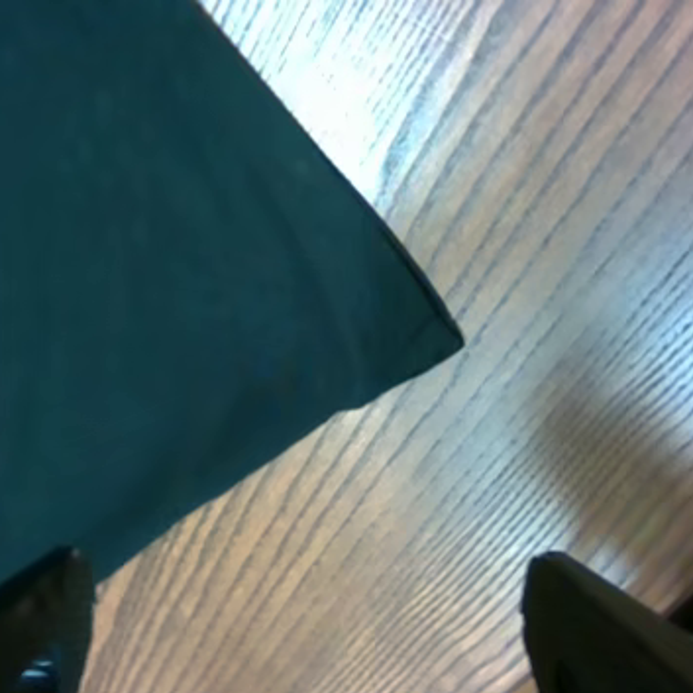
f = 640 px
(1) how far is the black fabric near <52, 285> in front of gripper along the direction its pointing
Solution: 17.9 cm
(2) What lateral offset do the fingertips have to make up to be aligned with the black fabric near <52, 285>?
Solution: Left 10.7 cm
